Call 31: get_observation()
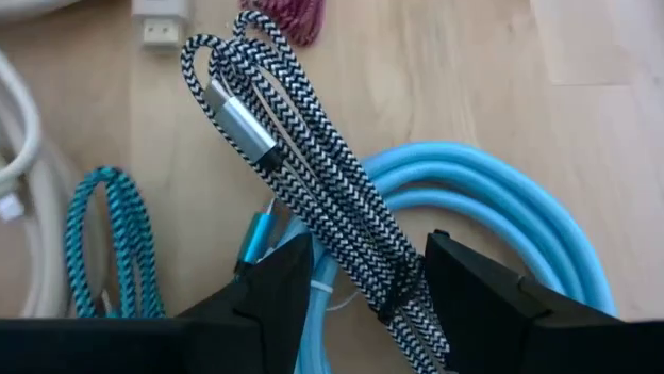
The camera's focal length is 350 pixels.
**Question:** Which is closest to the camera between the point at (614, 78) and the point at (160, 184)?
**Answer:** the point at (160, 184)

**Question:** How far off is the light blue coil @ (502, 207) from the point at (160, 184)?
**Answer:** ~121 mm

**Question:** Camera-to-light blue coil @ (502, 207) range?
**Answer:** ~128 mm

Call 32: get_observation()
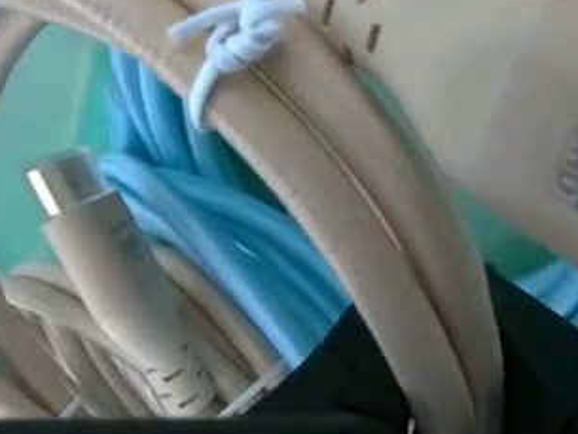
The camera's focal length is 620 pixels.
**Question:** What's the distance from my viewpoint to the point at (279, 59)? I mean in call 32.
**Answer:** ~70 mm

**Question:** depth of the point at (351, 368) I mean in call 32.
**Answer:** ~68 mm

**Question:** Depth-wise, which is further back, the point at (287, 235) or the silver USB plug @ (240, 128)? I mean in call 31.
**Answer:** the point at (287, 235)

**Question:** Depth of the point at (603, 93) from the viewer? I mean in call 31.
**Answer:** ~159 mm

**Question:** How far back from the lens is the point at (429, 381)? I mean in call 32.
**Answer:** ~72 mm

